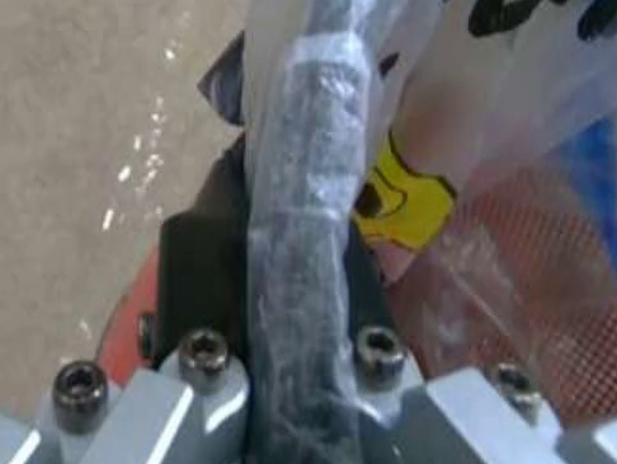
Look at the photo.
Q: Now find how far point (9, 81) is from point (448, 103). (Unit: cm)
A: I'd say 36.9 cm.
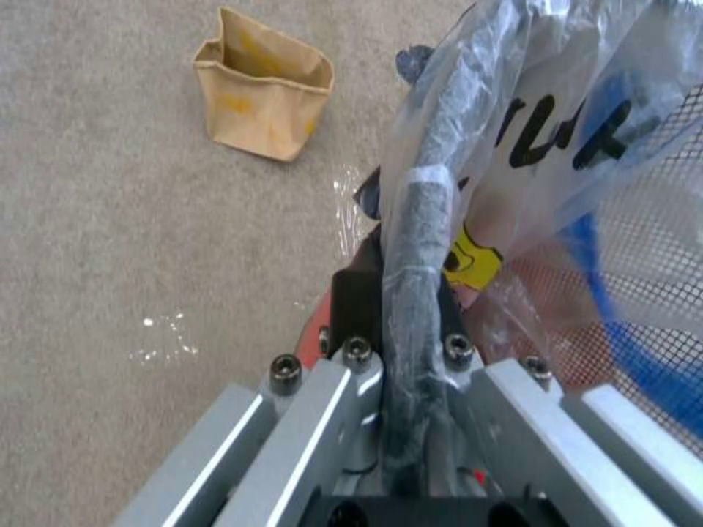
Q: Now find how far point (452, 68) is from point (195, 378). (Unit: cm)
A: I'd say 36.3 cm.
